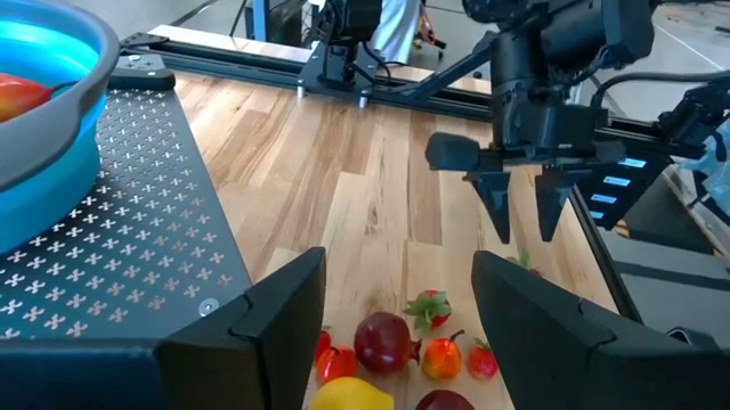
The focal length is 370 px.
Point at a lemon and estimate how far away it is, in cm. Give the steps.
Position in the image: (348, 393)
Edge pixels: (316, 393), (384, 393)
Size in pixels = 384 - 316 = 68 px
True size: about 4.9 cm
Distance from the camera = focal length * true size / size in pixels = 370 * 4.9 / 68 = 26.7 cm
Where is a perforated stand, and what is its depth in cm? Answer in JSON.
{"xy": [132, 268], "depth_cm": 19.3}
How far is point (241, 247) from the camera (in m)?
0.388
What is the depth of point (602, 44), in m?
0.289
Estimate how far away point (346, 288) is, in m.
0.367
